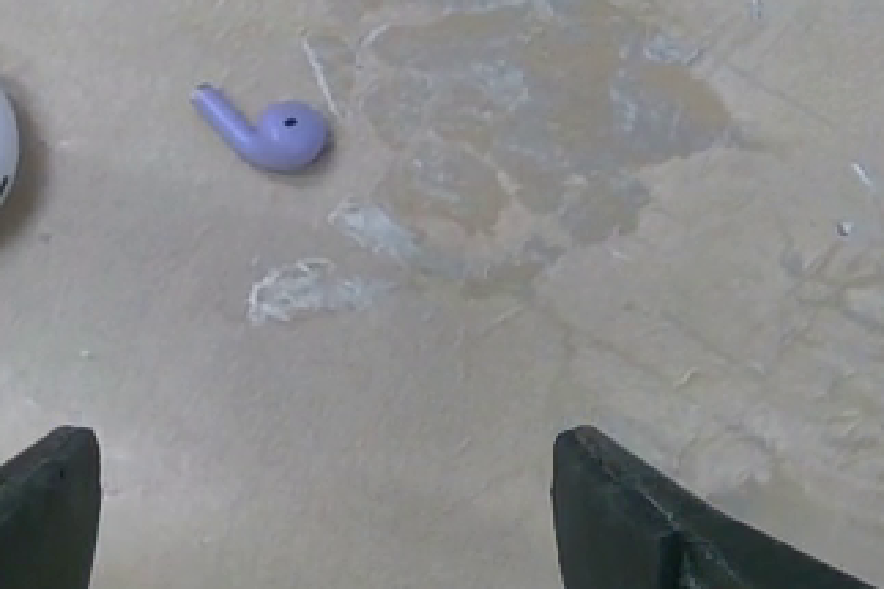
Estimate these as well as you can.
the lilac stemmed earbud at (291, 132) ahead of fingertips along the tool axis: 0.105m
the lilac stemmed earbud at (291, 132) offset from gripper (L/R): left 0.007m
